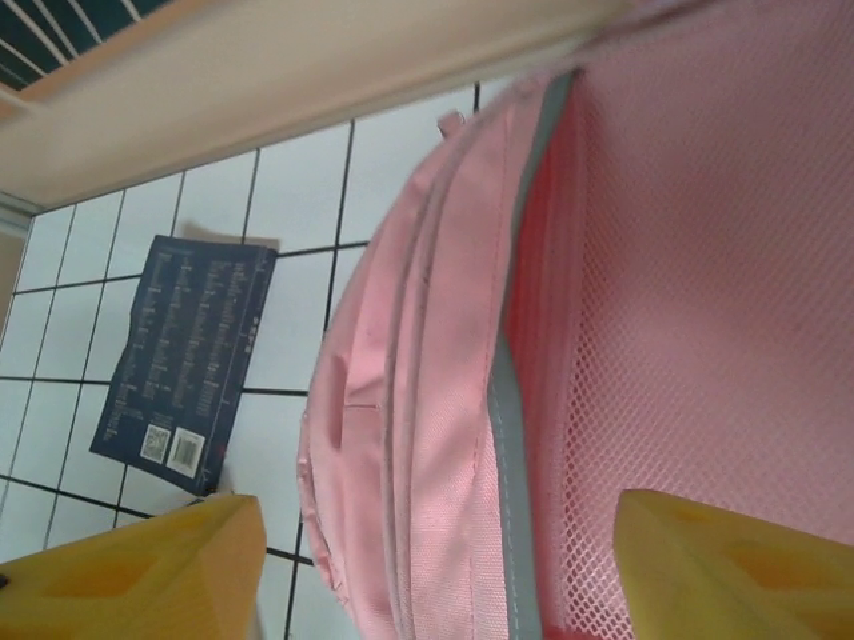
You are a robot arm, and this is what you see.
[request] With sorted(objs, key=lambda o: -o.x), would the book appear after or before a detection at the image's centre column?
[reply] After.
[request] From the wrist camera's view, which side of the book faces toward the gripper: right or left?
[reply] Right.
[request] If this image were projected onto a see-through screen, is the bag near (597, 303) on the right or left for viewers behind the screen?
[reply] Left.
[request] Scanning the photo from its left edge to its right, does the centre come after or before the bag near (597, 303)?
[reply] Before.
